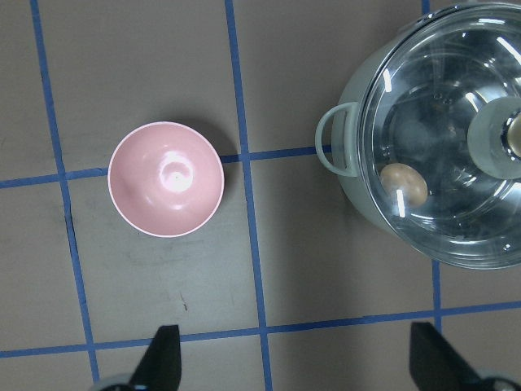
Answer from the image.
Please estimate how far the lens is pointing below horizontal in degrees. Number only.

83

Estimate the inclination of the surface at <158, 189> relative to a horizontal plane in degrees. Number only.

11

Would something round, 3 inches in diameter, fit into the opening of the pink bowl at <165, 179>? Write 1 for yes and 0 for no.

1

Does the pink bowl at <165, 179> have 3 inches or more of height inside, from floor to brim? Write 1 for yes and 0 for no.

0

